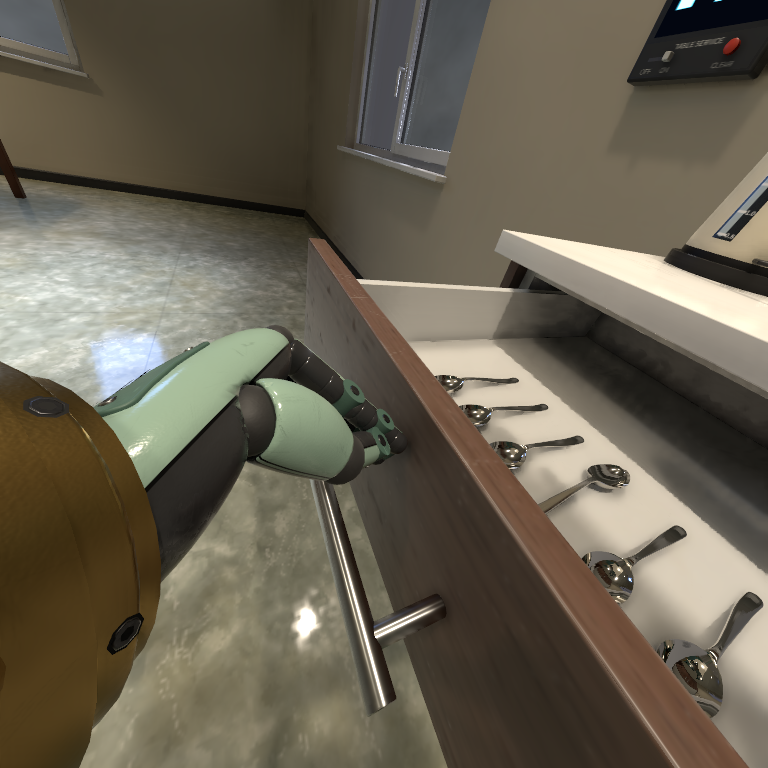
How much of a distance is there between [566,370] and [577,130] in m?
0.936

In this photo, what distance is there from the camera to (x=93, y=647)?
0.031 metres

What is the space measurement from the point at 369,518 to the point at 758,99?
1075 millimetres

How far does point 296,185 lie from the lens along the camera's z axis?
159.80 inches

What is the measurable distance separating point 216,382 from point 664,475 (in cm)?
40.2

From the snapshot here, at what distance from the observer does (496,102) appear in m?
1.157

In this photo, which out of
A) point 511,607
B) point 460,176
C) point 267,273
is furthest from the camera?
point 267,273

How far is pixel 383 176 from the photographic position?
2048 mm

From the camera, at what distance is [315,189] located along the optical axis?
368.4cm

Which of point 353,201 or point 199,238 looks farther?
point 199,238

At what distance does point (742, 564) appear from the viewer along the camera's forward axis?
233 mm

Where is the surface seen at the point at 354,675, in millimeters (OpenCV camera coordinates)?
(-69, 682, 697)

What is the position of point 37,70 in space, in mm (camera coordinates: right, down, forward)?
(-3215, -2909, 2764)

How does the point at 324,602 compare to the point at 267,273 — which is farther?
the point at 267,273

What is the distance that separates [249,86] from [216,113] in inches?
18.65

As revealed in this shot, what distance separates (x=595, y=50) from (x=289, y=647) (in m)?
1.778

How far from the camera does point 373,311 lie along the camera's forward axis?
203mm

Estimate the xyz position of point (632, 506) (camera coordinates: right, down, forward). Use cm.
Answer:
(21.4, 10.6, 25.7)

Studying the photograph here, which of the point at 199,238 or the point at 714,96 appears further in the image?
the point at 199,238

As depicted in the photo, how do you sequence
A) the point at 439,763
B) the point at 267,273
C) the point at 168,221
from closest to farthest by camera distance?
the point at 439,763 → the point at 267,273 → the point at 168,221

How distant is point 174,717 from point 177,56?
494.5cm

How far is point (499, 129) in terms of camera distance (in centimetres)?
115.5

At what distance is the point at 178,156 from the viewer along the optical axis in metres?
3.461
